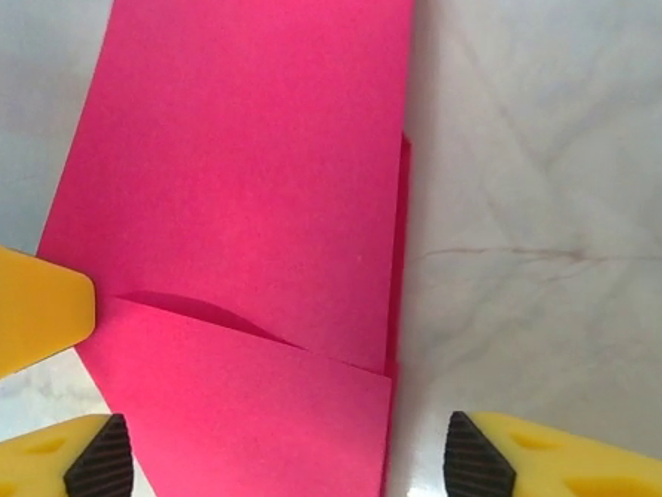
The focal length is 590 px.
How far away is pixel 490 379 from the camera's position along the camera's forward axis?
112 millimetres

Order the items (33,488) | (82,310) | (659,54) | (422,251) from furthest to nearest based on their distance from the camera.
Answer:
1. (82,310)
2. (422,251)
3. (659,54)
4. (33,488)

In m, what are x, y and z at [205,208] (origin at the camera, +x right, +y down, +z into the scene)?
(-0.031, -0.010, 0.142)

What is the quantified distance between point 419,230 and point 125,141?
0.088 m

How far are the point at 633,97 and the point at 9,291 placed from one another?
124 mm

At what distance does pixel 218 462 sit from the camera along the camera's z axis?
0.138 meters

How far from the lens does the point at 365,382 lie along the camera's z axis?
12.1 cm

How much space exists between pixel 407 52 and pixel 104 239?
0.312ft

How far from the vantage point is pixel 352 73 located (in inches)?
4.89

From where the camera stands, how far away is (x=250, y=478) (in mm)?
134

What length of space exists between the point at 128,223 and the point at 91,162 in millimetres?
25

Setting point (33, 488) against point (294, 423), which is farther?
point (294, 423)

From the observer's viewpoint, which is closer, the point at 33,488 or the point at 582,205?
the point at 33,488

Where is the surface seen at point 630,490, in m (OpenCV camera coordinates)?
(0.035, 0.029, 0.073)

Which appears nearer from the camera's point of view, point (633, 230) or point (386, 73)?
point (633, 230)

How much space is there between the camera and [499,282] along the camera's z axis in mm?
111

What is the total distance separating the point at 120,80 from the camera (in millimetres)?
160

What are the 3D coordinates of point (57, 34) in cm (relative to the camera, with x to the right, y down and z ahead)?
(-8.9, -6.9, 17.9)

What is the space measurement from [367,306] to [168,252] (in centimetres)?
5.6

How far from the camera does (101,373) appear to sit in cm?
15.3

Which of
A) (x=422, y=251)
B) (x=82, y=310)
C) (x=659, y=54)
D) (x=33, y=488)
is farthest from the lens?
(x=82, y=310)

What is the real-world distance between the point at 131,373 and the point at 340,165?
7.7 cm

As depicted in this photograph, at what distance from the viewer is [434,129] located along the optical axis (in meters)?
0.116
